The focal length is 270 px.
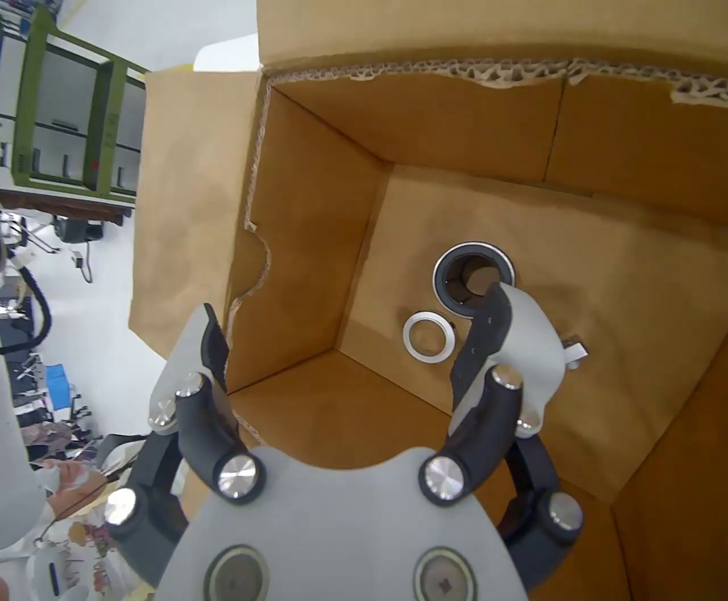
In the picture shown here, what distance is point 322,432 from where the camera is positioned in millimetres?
217

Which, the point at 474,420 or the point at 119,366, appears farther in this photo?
the point at 119,366

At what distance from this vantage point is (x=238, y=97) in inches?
6.18

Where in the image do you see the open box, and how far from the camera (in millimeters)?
(318, 188), 214 millimeters

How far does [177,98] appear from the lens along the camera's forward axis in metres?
0.184

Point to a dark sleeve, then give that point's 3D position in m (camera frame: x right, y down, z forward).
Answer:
(452, 284), at (0.085, -0.004, 0.235)

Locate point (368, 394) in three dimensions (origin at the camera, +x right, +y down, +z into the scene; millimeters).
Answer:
(13, 107, 274)

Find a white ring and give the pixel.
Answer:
(412, 336)

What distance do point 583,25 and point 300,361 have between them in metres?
0.297

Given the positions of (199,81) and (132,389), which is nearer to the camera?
(199,81)

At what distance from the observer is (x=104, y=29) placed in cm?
219.9

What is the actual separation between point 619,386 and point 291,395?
0.262 metres

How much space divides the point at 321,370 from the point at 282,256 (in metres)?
0.138

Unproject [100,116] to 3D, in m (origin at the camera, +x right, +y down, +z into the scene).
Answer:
(-1.160, -0.787, 1.142)

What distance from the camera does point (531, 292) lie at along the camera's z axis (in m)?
0.213

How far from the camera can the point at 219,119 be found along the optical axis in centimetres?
16.8

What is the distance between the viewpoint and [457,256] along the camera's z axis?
0.739 ft

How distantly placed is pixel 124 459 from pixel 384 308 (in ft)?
3.546

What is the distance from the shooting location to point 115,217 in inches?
77.38

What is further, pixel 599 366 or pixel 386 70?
pixel 599 366
